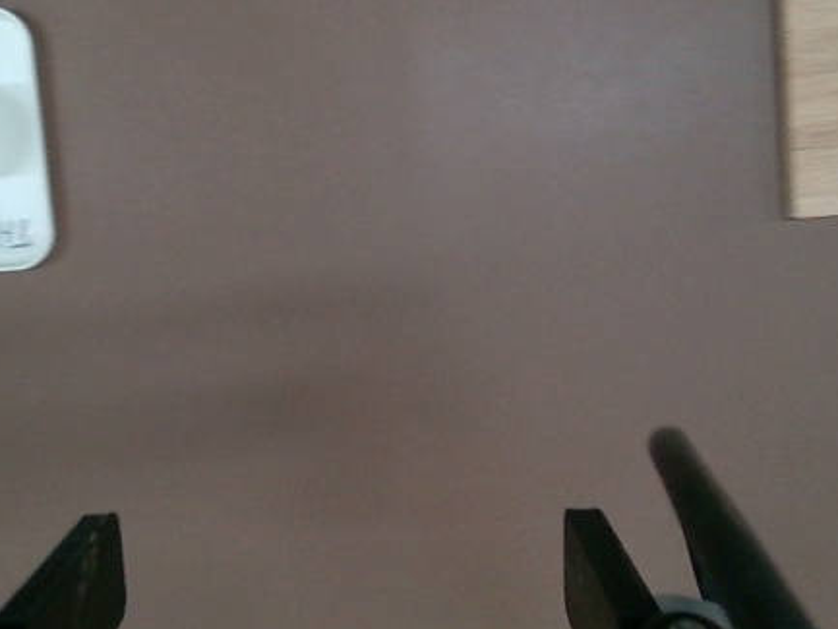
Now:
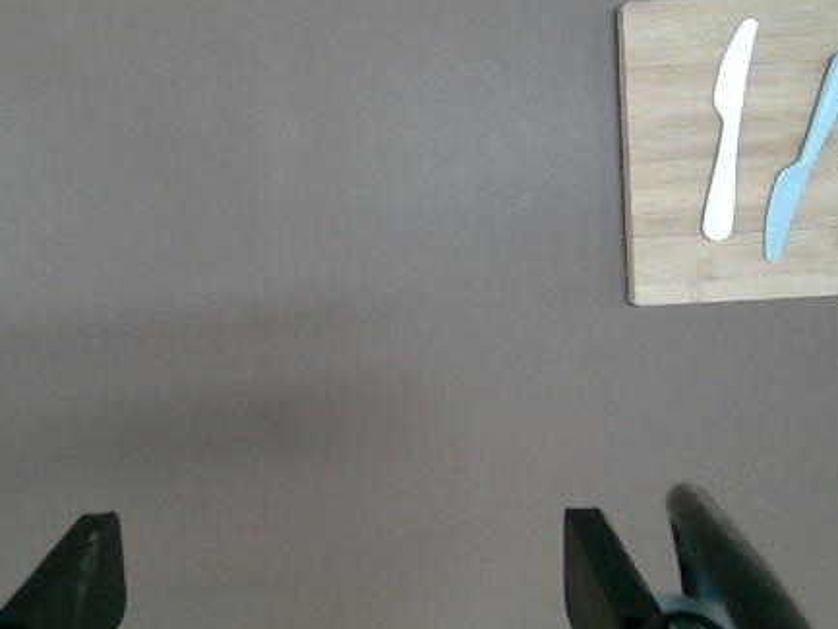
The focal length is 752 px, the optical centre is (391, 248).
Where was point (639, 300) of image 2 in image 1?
[799, 213]
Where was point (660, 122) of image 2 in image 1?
[822, 34]
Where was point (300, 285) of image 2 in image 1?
[463, 209]
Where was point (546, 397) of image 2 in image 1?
[706, 311]
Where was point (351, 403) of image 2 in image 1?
[514, 322]
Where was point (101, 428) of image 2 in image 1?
[273, 353]
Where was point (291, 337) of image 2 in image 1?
[455, 260]
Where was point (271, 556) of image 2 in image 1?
[439, 471]
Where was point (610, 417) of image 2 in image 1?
[769, 329]
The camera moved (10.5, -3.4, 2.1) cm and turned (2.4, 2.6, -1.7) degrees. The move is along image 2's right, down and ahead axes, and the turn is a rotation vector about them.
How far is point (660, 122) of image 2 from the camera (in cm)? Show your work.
In image 1: (822, 34)
Lens distortion: small
With the camera's turn undone = (822, 34) rotated by (-2.4, -2.6, 1.7) degrees = (779, 84)
Disparity in x = 779 - 660 = 119 px
Pixels from centre = 779 - 391 = 388 px
Depth = (focal length * move right - pixels from centre * move ahead) / disparity = (752 * 10.5 - 388 * 2.1) / 119 = (7896 - 814.8) / 119 = 7081.2 / 119 = 59.5 cm
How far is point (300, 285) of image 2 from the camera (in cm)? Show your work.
In image 1: (463, 209)
Lens distortion: small
With the camera's turn undone = (463, 209) rotated by (-2.4, -2.6, 1.7) degrees = (429, 242)
Disparity in x = 429 - 300 = 129 px
Pixels from centre = 429 - 391 = 38 px
Depth = (focal length * move right - pixels from centre * move ahead) / disparity = (752 * 10.5 - 38 * 2.1) / 129 = (7896 - 79.8) / 129 = 7816.2 / 129 = 60.6 cm
